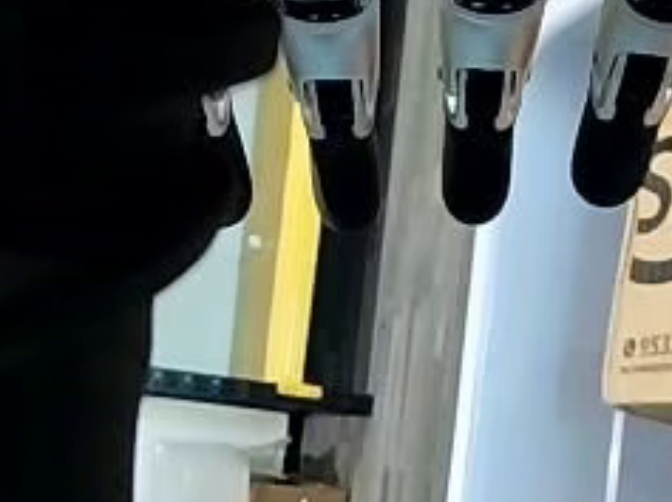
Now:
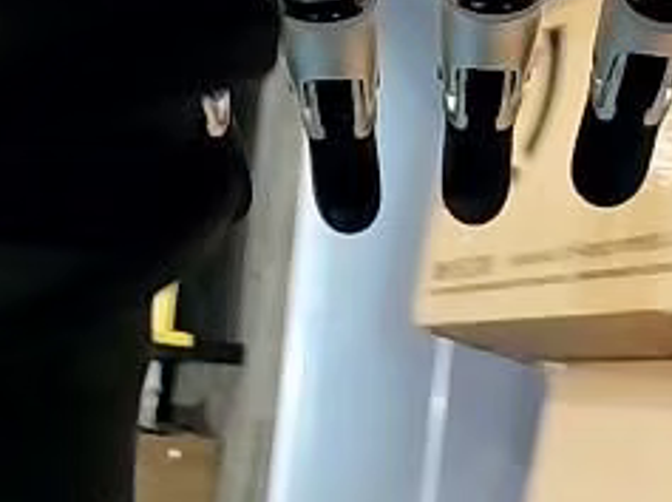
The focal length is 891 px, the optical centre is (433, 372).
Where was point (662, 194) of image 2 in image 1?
out of view
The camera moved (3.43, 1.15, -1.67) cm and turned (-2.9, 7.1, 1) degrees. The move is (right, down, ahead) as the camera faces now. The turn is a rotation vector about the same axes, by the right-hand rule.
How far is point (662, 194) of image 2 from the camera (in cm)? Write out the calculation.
Same point in image 1: out of view, so can't triangulate
Depth by eye ≈ 31.6 cm
